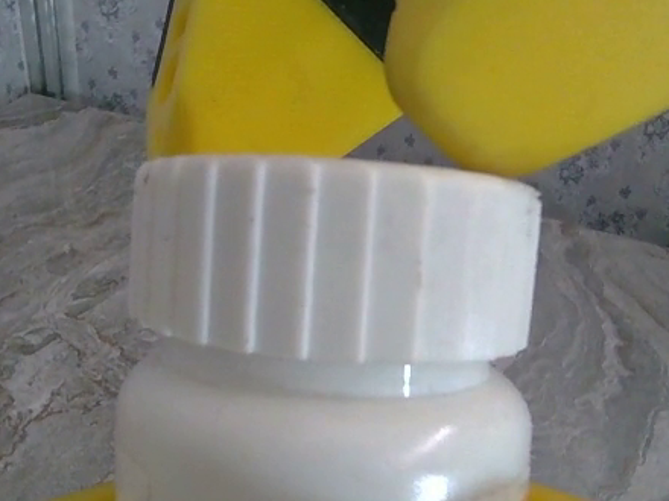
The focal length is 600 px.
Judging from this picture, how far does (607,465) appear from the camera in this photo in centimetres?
35.6

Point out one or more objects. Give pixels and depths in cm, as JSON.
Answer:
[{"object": "small white bottle", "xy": [321, 477], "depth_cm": 4.4}, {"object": "ribbed white cap", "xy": [335, 263], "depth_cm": 4.5}]

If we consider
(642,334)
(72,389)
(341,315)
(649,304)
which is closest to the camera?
(341,315)

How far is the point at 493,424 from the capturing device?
0.168 ft

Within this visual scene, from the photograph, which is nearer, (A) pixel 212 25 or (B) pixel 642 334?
(A) pixel 212 25

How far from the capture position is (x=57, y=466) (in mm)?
287

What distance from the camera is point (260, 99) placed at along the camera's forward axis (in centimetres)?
11.5

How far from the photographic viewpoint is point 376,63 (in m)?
0.131

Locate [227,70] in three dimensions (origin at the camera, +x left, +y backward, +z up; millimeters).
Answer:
(20, -112, 34)

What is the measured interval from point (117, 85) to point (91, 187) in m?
0.240

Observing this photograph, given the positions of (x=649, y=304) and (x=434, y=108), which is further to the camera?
(x=649, y=304)

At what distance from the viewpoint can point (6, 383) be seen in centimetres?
32.2

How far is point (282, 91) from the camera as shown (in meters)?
0.118

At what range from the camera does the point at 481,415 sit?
0.051m

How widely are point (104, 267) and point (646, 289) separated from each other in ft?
1.463

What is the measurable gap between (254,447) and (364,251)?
0.056ft

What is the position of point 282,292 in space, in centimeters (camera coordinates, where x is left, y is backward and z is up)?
(0.4, -4.5, -0.3)

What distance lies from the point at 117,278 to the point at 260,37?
33.2 cm
